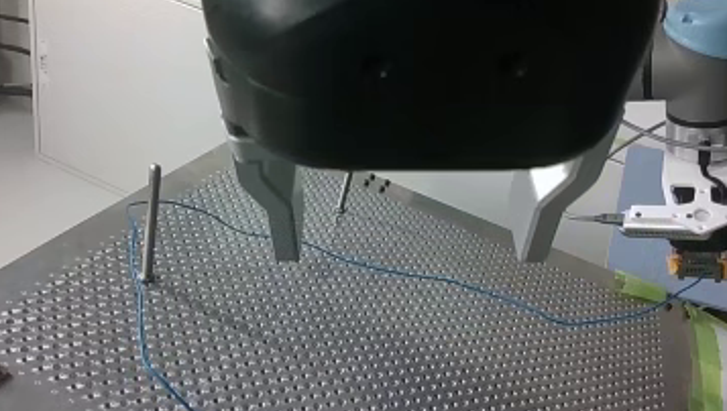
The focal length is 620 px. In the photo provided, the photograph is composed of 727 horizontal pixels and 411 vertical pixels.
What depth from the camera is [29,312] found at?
0.658 m

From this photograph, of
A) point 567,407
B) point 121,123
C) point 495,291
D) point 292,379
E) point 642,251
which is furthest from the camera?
point 121,123

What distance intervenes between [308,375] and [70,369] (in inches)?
9.43

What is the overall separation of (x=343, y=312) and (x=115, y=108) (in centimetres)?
139.0

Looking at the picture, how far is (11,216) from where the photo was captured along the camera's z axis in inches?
71.26

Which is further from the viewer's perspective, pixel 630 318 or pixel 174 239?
pixel 630 318

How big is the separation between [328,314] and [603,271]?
20.10 inches

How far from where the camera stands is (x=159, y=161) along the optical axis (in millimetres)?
1902

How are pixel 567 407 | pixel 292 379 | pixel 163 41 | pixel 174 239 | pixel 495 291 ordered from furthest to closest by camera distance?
pixel 163 41, pixel 495 291, pixel 174 239, pixel 567 407, pixel 292 379

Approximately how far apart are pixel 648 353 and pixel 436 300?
0.308 meters

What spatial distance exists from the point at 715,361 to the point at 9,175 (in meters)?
1.983

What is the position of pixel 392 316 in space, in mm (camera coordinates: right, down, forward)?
(37, 144, 798)

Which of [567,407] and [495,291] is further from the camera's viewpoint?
[495,291]

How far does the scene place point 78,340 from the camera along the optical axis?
641 millimetres

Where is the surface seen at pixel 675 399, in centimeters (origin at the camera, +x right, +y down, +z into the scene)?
(40.0, 25.0, 79.3)

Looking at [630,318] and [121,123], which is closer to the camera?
[630,318]

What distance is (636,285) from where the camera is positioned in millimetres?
991

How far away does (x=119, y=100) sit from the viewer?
186.3 cm

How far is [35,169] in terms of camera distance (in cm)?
202.8

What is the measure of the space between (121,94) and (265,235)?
3.899 feet

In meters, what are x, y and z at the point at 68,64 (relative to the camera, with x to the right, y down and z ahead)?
(-0.890, -0.427, 1.882)

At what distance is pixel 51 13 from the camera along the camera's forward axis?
1826 millimetres

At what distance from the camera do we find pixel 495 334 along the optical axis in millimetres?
817
